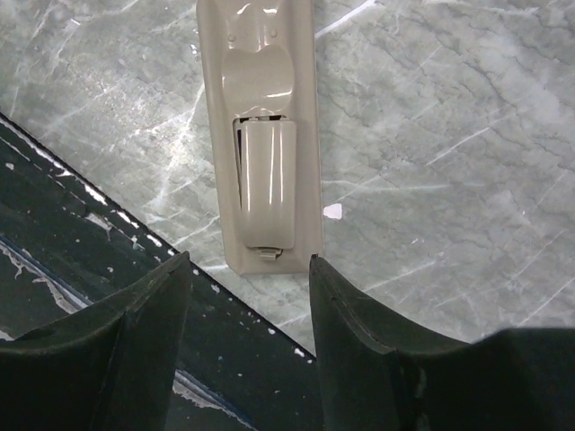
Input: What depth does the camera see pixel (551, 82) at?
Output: 17.7 cm
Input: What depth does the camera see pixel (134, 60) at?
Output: 18.3 cm
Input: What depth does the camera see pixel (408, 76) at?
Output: 17.9 cm
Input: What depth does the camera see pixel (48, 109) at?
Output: 19.3 cm
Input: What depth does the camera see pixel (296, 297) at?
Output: 21.7 cm
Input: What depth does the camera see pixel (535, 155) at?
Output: 18.7 cm
